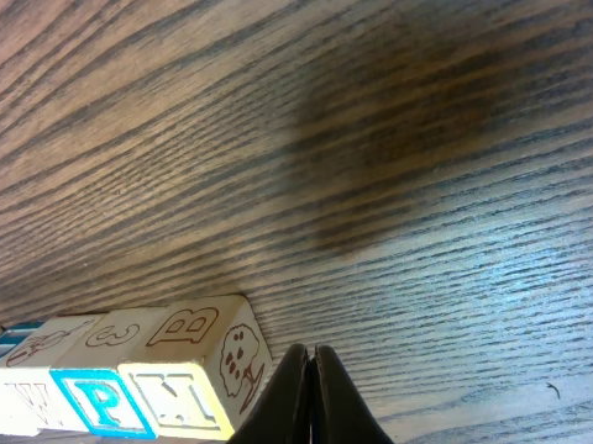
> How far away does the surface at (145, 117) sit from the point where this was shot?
Around 11.2 cm.
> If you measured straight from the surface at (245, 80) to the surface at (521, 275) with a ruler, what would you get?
8.5 cm
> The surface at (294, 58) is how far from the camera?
Depth: 9.3 cm.
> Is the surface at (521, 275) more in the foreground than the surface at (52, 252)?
Yes
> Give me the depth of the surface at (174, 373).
I'd estimate 11.0 cm.
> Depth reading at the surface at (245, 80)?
Looks like 9.9 cm.
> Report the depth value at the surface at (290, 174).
10.6 cm, roughly.
